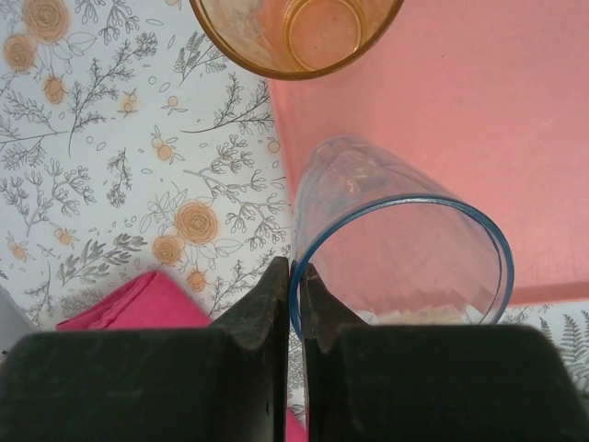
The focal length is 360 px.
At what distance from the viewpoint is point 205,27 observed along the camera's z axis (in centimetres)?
13.7

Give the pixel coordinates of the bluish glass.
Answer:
(398, 247)

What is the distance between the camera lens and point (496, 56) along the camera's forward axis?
24.3 cm

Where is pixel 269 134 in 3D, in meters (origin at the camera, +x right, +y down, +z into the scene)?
(-0.017, -0.069, 0.288)

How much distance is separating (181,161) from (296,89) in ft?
0.371

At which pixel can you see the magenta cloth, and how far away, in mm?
[138,304], 311 mm

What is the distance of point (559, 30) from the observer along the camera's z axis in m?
0.234

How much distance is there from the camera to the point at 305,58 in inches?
10.09

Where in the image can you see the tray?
(460,110)

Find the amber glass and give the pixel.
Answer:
(294, 28)

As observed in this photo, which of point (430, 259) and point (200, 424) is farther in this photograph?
point (430, 259)

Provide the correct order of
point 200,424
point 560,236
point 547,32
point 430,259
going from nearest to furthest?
point 200,424
point 430,259
point 547,32
point 560,236

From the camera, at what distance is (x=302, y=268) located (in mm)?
126

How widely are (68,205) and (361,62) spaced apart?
28.6 cm

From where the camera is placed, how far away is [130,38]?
0.280 metres

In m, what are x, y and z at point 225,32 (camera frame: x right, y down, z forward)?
(-0.028, -0.079, 0.149)

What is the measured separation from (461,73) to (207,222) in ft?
0.748

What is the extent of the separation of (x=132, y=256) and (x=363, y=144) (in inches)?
9.16

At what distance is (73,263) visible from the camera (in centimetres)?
35.0

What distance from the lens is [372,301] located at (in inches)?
6.97

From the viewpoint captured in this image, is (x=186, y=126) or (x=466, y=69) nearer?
(x=466, y=69)
